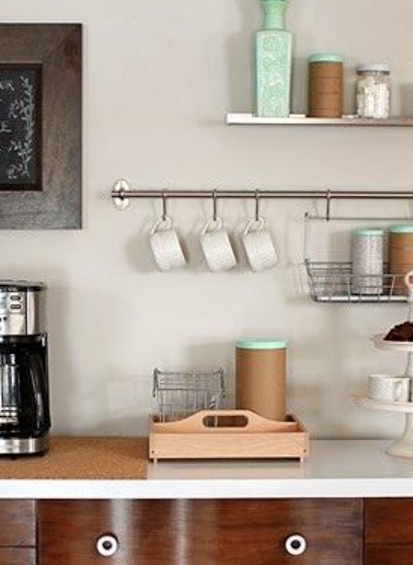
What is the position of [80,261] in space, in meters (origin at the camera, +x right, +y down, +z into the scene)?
(-0.31, -0.05, 3.22)

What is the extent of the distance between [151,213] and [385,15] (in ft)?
2.42

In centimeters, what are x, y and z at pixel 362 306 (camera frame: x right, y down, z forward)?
(38, 6, 324)

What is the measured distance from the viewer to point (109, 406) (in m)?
3.23

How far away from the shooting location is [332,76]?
3.12 metres

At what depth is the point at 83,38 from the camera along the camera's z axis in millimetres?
3193

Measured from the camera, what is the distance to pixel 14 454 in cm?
289

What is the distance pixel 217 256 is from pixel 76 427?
21.8 inches

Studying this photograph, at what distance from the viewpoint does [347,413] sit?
325 centimetres

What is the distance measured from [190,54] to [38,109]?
0.39 m

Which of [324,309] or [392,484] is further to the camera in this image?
[324,309]

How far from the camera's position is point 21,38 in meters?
3.18

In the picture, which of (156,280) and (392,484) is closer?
(392,484)

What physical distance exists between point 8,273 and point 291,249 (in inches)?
27.4

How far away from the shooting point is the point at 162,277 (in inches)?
127

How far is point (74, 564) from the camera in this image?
2.72m

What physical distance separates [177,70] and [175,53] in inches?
1.6

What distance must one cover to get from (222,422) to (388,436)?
1.54ft

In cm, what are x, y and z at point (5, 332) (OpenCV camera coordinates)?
(-44, 11, 288)

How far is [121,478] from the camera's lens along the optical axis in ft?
8.91

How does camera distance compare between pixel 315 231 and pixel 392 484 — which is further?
pixel 315 231
